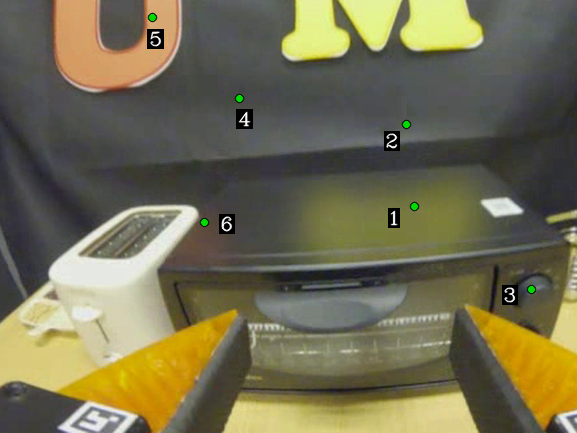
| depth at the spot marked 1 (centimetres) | 38.7 |
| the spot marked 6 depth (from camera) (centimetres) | 39.7 |
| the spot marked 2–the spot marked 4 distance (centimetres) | 28.4 |
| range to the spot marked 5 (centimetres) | 62.9 |
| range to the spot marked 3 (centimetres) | 27.6 |
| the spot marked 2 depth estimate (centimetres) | 66.9 |
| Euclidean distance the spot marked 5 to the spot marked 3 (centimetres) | 71.4 |
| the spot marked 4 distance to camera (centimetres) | 67.3 |
